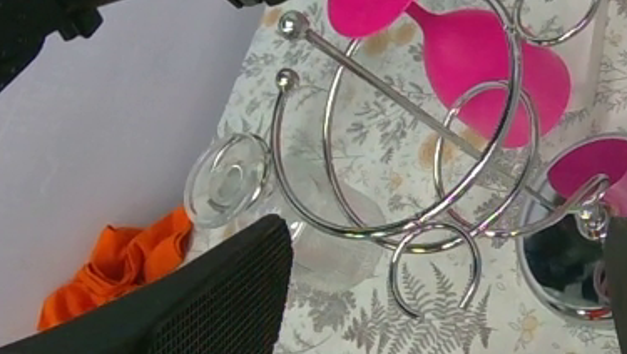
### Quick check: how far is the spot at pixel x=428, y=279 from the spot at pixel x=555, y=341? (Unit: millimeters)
Around 135 millimeters.

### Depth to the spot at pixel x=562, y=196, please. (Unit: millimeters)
The spot at pixel x=562, y=196 sits about 524 millimeters away.

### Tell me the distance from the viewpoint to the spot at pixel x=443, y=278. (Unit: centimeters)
60.6 centimeters, roughly.

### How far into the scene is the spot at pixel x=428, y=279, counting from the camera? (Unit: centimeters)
The depth is 61.5 centimeters.

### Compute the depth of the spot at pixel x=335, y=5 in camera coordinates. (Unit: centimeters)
The camera is 42.3 centimeters from the spot at pixel x=335, y=5.

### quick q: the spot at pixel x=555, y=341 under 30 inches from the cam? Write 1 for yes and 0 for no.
1

